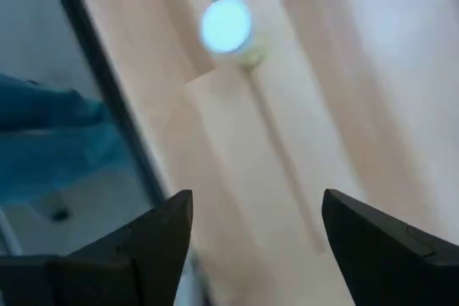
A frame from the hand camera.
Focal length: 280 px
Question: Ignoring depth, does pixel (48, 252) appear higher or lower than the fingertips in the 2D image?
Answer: Lower

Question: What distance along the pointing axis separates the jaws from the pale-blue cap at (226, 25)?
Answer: 0.058 m

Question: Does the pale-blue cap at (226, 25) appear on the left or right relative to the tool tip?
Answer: Left

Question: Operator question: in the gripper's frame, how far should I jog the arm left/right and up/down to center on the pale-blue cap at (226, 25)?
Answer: 0.014 m left, then 0.070 m up

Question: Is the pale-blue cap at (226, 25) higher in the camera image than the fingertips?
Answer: Yes

